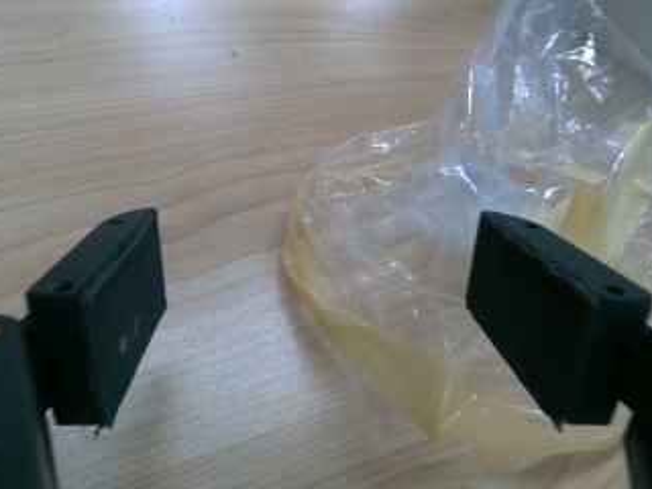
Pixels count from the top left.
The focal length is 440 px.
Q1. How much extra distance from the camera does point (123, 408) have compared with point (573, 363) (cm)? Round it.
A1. 4 centimetres

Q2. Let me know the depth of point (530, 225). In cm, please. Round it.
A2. 10 centimetres

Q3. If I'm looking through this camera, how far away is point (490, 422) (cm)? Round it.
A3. 14 centimetres

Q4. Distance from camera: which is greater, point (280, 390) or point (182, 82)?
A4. Point (182, 82)

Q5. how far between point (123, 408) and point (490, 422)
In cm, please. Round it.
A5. 11 centimetres

